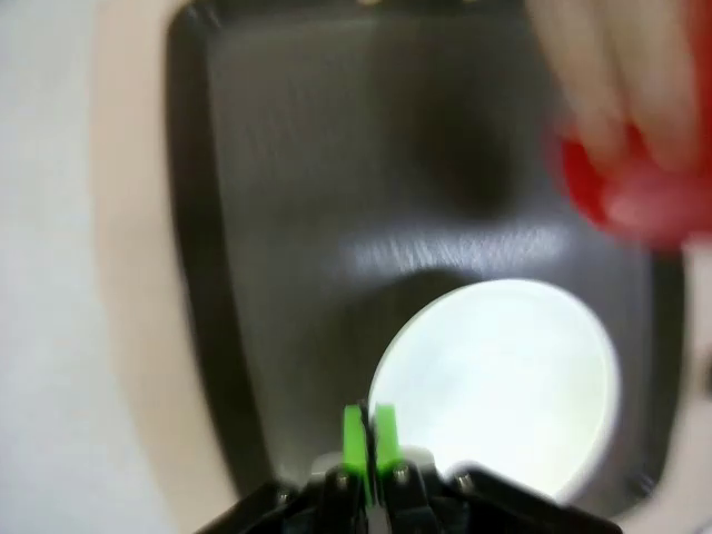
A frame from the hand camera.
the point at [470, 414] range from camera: 6.1 in
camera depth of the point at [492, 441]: 6.0 in
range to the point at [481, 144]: 8.0 in
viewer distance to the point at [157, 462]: 8.4 in
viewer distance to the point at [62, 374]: 8.1 in
